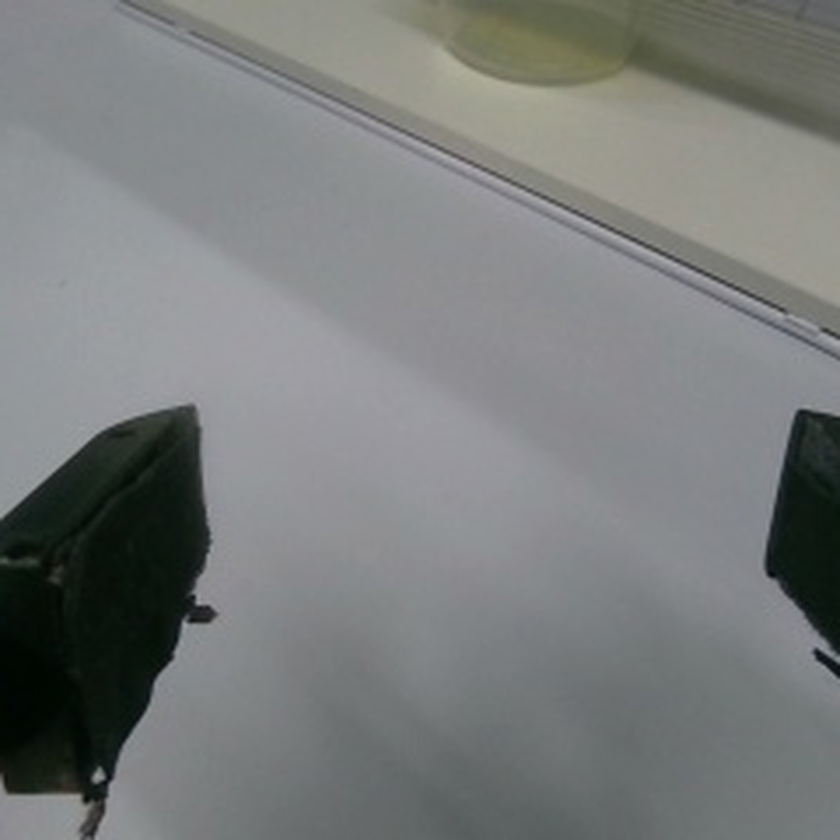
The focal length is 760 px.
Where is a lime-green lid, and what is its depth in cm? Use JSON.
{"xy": [544, 40], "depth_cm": 30.3}
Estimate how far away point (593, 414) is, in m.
0.203
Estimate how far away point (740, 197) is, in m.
0.239
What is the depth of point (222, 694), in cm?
15.8
